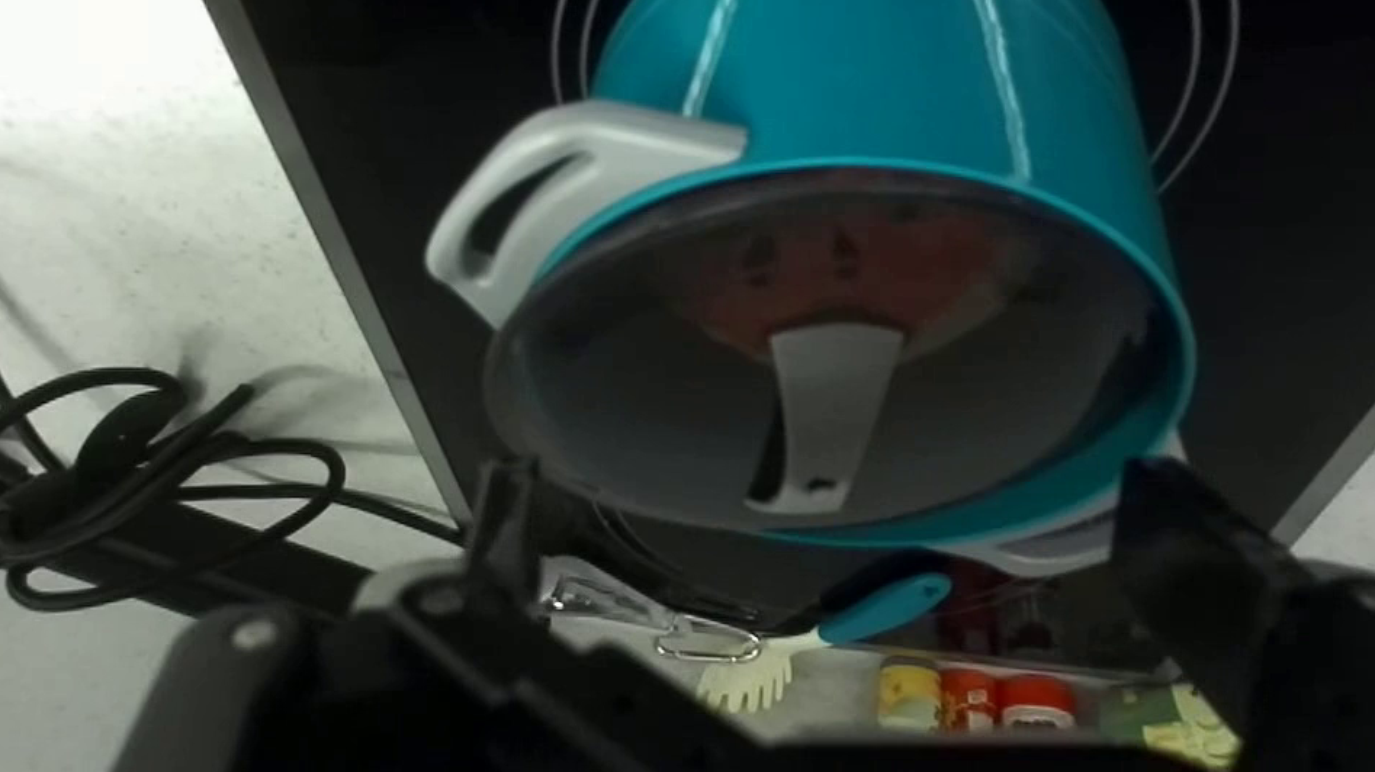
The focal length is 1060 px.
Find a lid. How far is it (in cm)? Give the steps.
Position in the image: (828, 344)
Endpoints: (487, 404), (1152, 290)
Size in pixels = sqrt((1152 - 487)^2 + (404 - 290)^2) = 675 px
Physical size ≈ 10.8 cm
Distance = focal length * physical size / size in pixels = 1060 * 10.8 / 675 = 17.0 cm
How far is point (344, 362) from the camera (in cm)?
36.4
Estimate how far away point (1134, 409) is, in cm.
17.9
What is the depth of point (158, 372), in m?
0.376
